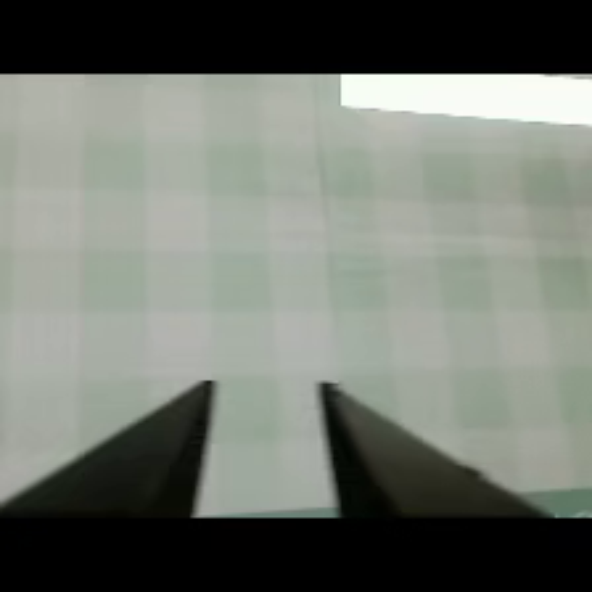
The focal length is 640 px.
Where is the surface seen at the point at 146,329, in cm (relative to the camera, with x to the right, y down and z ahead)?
(-7.8, 1.4, 38.2)

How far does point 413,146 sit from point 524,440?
8.57 inches

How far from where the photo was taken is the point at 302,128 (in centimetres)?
44.3

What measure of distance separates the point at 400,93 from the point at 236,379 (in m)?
0.247

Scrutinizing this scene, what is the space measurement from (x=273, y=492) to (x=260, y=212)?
0.584 feet

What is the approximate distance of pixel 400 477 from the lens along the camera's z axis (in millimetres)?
80

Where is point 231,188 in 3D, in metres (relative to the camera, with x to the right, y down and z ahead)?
(-0.029, -0.078, 0.419)

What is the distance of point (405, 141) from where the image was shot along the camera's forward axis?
1.506 ft

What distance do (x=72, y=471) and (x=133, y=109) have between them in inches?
14.87

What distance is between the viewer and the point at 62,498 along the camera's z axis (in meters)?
0.072

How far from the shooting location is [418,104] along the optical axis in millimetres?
470

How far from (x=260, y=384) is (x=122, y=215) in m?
0.136

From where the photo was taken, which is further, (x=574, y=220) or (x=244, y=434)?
(x=574, y=220)

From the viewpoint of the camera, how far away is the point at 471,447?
1.334 feet

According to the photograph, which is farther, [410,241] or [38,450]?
[410,241]

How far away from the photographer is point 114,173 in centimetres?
40.4

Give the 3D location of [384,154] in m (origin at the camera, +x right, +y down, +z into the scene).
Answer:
(0.077, -0.108, 0.452)

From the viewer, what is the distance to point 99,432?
36.0 centimetres

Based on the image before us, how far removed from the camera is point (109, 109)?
0.415 metres

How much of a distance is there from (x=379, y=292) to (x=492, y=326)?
0.084 meters
